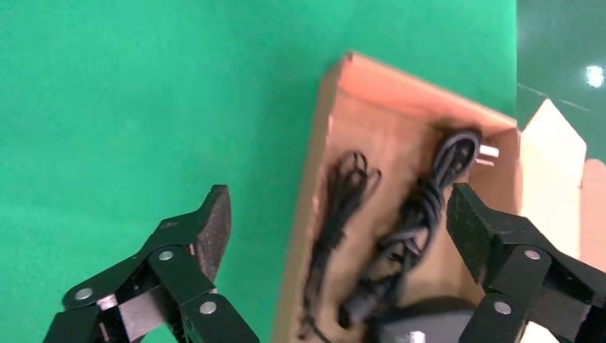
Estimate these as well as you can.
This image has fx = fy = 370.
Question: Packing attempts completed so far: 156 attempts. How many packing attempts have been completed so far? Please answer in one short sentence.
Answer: A total of 156 packing attempts have been completed so far.

Question: In terms of distance to the camera, which is greater: the box near (x=389, y=142) or the spot at (x=571, y=316)? Answer in JSON.
Answer: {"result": "box near (x=389, y=142)"}

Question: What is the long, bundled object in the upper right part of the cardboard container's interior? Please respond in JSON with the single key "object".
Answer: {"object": "cable"}

Question: How far into the scene is the spot at (x=493, y=199), counting from the camera? Measure in mm. A rough figure will do. Answer in JSON.
Answer: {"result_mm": 339}

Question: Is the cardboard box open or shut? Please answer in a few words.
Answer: It is open.

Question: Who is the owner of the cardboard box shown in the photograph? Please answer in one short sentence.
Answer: The owner of the cardboard box cannot be determined from the photograph.

